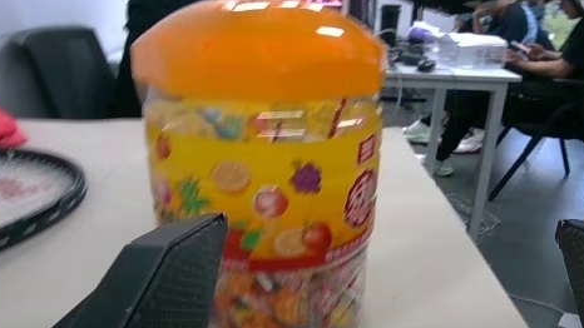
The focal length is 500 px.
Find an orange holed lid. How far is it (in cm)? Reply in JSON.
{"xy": [246, 48], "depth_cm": 22.7}
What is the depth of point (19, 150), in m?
0.553
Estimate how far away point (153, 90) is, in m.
0.247
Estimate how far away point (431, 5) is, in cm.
36.5
